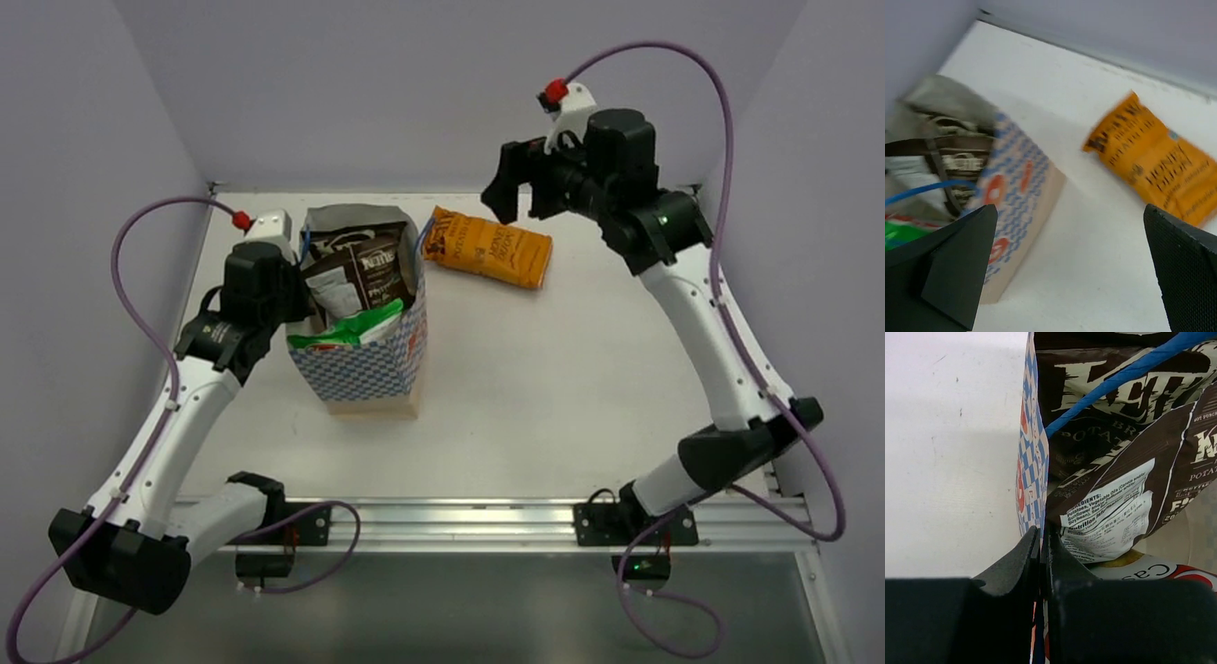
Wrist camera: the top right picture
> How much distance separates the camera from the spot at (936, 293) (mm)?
Looks like 85 mm.
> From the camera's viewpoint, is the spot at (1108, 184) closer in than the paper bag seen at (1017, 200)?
no
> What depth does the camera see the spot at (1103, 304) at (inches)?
18.1 in, roughly.
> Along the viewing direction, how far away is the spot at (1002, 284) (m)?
It's roughly 0.488 m from the lens.
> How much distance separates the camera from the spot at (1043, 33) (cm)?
70.8 cm from the camera.
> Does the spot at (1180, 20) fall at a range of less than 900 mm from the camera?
yes
